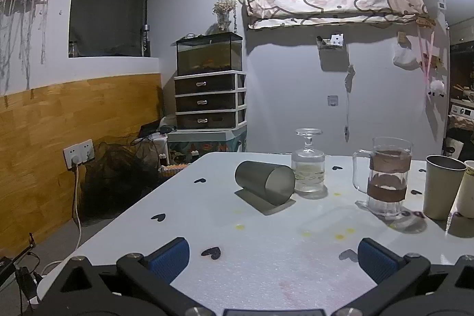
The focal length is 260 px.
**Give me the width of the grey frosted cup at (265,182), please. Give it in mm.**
Around 67 mm across.

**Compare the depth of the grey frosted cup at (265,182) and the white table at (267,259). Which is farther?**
The grey frosted cup, it's more distant.

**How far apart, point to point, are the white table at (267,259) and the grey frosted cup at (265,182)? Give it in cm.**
Around 15 cm.

